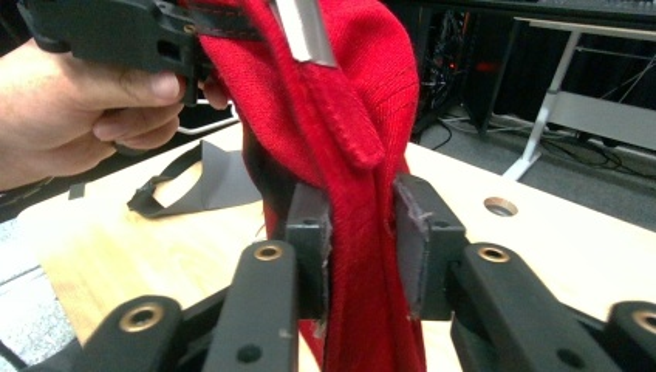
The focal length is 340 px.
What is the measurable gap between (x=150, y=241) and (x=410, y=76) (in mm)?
456

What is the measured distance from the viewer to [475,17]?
186.3cm

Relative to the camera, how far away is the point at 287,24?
3.65 inches

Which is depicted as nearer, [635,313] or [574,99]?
[635,313]

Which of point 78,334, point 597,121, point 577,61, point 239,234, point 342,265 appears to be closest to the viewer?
point 342,265

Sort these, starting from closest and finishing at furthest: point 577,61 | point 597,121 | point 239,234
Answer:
point 239,234 → point 597,121 → point 577,61

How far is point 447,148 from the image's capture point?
1.881m

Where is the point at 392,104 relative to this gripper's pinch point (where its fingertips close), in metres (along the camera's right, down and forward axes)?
(0.014, -0.034, 0.004)

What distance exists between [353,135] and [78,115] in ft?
0.418

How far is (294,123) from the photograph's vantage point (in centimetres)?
10.8

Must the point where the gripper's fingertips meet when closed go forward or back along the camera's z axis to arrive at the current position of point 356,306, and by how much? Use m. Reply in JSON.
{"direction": "back", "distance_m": 0.019}

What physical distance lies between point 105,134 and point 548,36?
7.107 feet

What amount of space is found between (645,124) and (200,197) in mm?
1735

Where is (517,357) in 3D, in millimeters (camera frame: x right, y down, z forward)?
(27, 25, 48)

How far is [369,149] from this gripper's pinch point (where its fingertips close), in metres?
0.021

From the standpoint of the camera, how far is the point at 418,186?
0.304 ft

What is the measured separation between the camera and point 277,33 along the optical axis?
9.4cm

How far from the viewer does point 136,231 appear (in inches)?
18.86

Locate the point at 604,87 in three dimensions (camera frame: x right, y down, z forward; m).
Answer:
(1.369, -0.484, 1.650)

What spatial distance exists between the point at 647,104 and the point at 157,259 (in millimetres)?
2155

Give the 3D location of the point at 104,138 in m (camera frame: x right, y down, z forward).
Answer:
(-0.106, -0.022, 0.159)

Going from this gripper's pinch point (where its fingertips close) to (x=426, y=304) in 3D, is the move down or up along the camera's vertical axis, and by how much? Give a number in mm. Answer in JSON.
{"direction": "down", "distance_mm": 22}

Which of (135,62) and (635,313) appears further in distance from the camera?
(135,62)

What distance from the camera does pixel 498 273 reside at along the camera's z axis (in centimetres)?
6.2

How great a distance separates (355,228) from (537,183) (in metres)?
1.802

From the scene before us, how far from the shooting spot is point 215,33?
0.105 meters

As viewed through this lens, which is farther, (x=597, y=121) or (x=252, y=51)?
(x=597, y=121)
